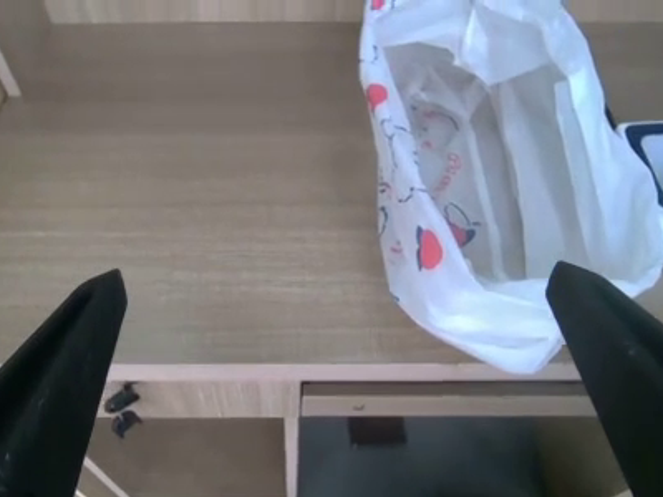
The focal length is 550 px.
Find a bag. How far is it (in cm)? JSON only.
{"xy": [517, 188], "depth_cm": 49.4}
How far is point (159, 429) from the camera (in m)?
1.003
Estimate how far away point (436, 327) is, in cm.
39.0
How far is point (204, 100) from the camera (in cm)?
58.9
